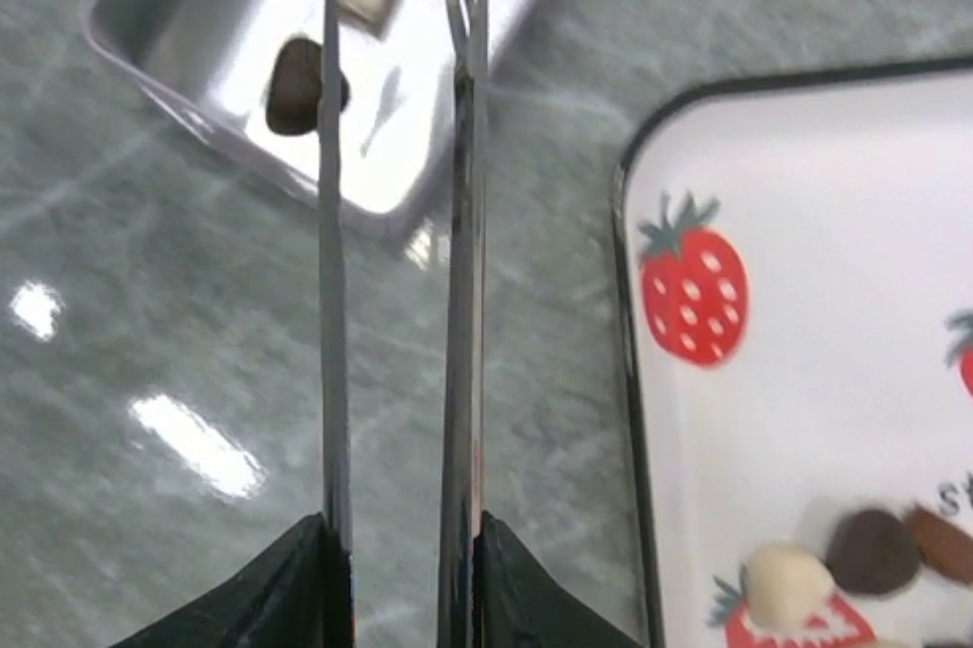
[request] Would the chocolate at pixel <874, 551> go between two walls 60 millimetres apart? Reply YES or NO.
[reply] YES.
[request] What distance is the chocolate at pixel <874, 551> from the camera at? Reply in plain English.
[reply] Looks like 280 millimetres.
[request] Straight-line distance, the white strawberry tray at pixel <817, 224> to the chocolate at pixel <874, 551>? Reply in plain English.
[reply] The distance is about 123 millimetres.
[request] How far away from the viewer does the white strawberry tray at pixel <817, 224> sit? Reply in plain English.
[reply] About 292 millimetres.
